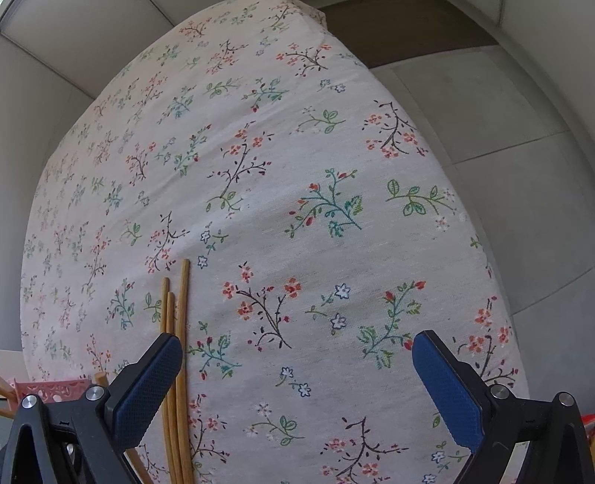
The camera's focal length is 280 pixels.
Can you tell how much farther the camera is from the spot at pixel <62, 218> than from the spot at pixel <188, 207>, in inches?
3.2 inches
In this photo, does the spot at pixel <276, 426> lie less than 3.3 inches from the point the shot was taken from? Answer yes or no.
no
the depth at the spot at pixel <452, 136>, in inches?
17.6 inches
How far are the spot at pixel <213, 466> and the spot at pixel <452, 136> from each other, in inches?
23.8 inches
